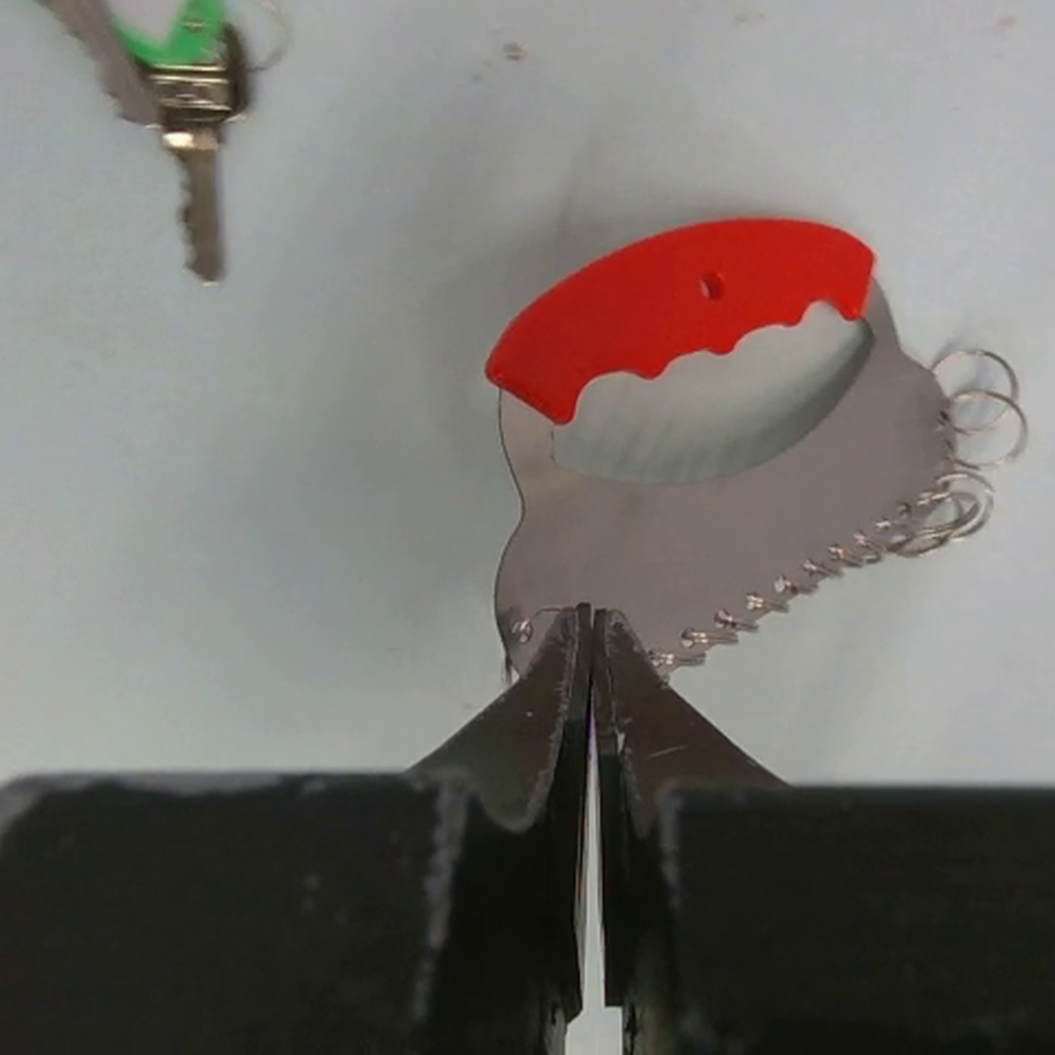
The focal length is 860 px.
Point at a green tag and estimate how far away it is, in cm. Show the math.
Location: (185, 42)
Edges: (119, 32), (220, 32)
Apparent size = 220 - 119 = 101 px
Physical size ~ 1.9 cm
Distance from the camera = focal length * physical size / apparent size = 860 * 1.9 / 101 = 16.2 cm
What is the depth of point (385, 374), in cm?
20.1
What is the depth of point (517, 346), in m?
0.172
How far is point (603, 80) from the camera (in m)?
0.202
